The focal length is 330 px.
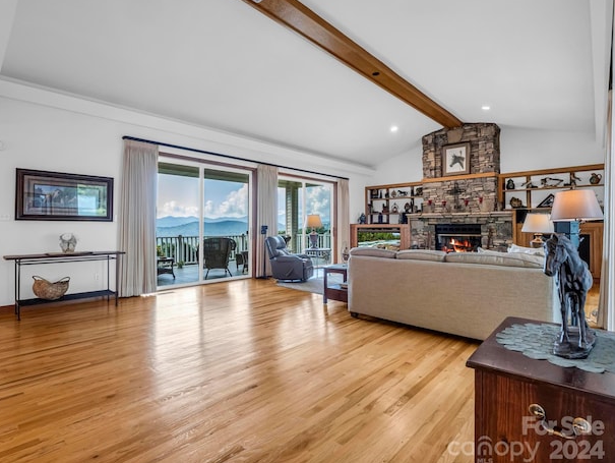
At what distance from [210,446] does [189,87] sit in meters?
4.70

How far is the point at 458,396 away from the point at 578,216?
189cm

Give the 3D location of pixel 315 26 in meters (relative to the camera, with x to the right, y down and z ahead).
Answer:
(0.09, -2.29, 3.69)

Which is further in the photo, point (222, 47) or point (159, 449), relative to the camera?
point (222, 47)

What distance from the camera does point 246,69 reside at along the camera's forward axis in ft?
15.4

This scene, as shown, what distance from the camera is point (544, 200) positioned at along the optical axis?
7.26 metres

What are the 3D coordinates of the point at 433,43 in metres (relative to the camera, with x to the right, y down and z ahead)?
(1.59, -2.38, 4.21)

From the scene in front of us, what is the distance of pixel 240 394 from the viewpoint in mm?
2203

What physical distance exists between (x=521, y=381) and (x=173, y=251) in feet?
20.6

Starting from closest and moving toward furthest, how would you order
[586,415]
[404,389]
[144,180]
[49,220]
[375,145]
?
[586,415]
[404,389]
[49,220]
[144,180]
[375,145]

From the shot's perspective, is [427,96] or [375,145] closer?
[427,96]

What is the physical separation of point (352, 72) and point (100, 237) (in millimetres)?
4664

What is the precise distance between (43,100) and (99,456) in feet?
15.2

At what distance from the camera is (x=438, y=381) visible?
94.6 inches

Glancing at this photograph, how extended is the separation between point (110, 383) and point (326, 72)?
483 centimetres

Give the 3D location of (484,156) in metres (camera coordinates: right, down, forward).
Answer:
(4.16, -1.77, 7.85)

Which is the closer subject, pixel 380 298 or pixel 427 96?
pixel 380 298

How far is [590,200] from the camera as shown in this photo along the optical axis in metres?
2.87

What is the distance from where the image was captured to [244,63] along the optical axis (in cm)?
452

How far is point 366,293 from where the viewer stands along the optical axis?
153 inches

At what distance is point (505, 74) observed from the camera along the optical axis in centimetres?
496

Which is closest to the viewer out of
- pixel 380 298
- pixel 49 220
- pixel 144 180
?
pixel 380 298

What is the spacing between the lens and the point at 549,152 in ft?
24.0
